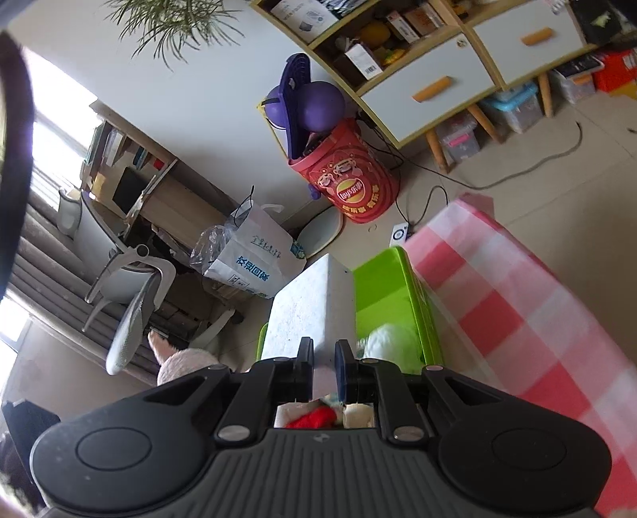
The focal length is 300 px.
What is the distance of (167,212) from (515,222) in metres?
1.322

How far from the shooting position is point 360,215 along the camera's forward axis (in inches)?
42.55

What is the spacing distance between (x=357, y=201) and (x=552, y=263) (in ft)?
2.234

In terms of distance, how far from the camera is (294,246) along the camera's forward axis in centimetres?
124.7

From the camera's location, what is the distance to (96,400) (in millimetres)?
1243

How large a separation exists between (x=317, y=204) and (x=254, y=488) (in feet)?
4.470

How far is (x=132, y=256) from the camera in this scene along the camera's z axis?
1.039m

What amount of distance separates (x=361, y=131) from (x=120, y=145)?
3.713 feet

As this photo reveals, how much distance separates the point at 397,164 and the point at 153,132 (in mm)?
1086

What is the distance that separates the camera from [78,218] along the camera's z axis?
1061mm

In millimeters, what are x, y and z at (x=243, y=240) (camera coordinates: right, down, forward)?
(-296, -138, 1107)

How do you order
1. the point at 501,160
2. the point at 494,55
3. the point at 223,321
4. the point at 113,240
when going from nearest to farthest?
1. the point at 494,55
2. the point at 501,160
3. the point at 113,240
4. the point at 223,321

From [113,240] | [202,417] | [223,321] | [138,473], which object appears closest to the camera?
[138,473]

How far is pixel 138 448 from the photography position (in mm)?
44

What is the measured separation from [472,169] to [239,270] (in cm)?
92.7

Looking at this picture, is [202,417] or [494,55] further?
[494,55]

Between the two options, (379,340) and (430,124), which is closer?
(379,340)

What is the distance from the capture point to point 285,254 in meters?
1.203

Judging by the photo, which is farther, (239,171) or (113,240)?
(239,171)

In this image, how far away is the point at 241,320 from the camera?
141.5 cm

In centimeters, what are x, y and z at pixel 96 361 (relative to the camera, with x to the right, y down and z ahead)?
(-127.5, 48.1, 128.6)

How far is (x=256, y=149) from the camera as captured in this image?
3.775 feet

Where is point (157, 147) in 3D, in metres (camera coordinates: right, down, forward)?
(-0.764, -0.606, 1.150)
